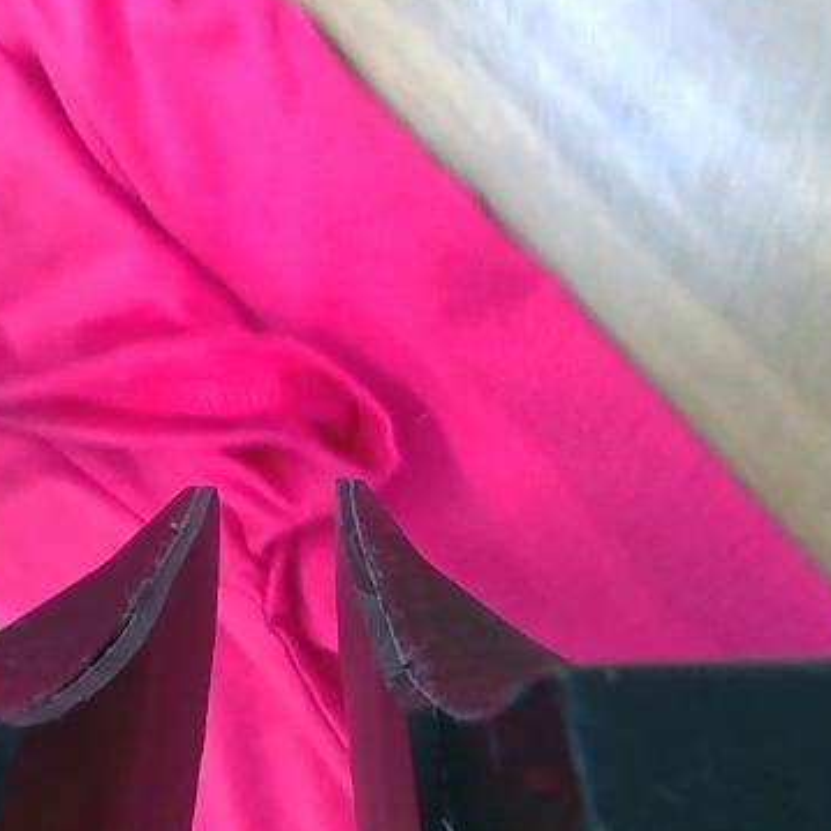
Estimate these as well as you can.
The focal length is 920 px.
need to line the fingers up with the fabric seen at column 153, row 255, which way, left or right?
left
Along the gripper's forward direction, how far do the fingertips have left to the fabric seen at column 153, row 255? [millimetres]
92mm
